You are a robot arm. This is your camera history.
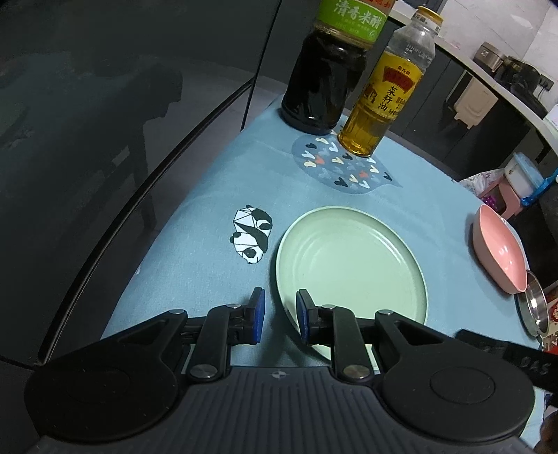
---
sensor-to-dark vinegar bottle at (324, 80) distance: 24.8 cm
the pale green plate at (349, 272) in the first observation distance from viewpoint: 19.4 cm
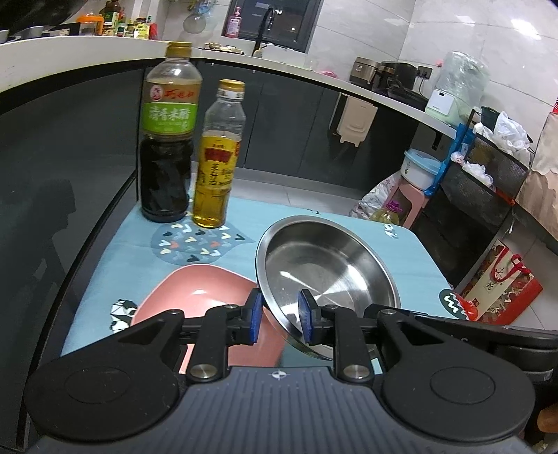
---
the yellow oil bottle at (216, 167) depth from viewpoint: 32.0 cm
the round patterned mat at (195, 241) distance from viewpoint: 34.7 cm
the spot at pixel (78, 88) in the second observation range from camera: 25.1 cm
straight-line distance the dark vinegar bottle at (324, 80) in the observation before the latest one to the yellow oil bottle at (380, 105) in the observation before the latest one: 6.7 cm
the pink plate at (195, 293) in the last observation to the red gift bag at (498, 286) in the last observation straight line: 106.4 cm
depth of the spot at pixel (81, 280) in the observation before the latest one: 22.1 cm
